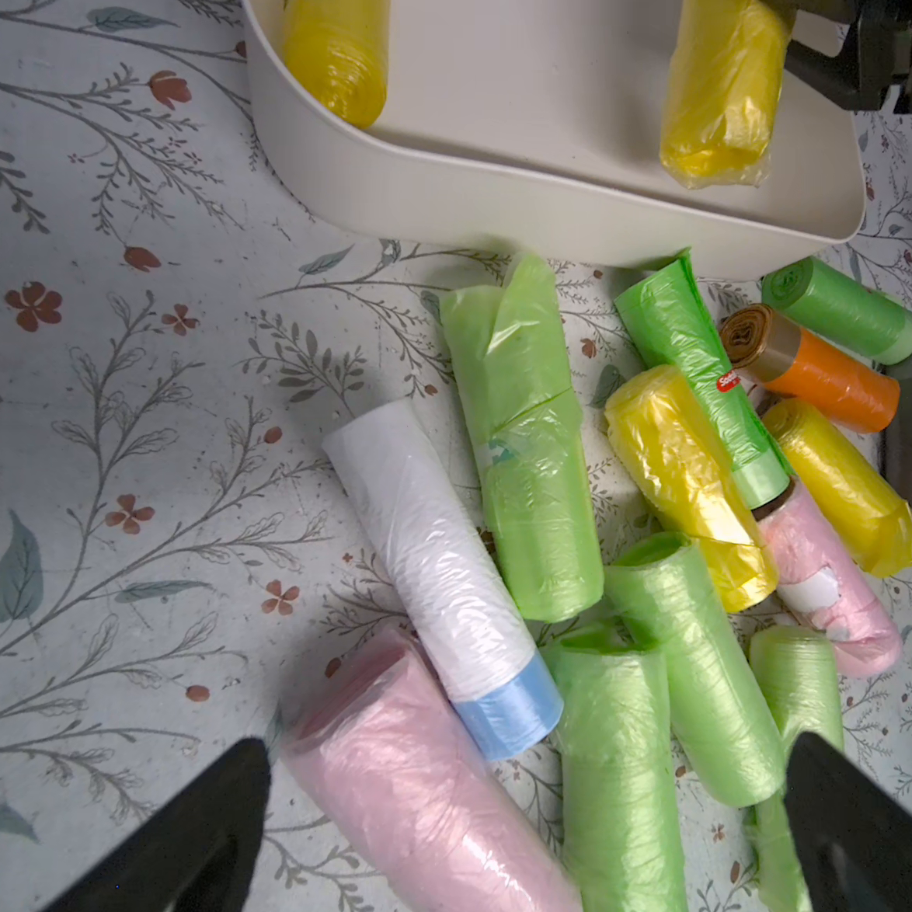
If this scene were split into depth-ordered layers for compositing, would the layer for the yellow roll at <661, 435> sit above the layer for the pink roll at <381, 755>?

No.

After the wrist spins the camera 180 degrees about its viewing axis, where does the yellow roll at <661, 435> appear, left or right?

Left.

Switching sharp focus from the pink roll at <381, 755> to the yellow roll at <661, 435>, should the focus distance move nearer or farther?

Farther.

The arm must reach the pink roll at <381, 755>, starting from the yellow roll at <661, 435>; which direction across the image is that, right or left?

Left.

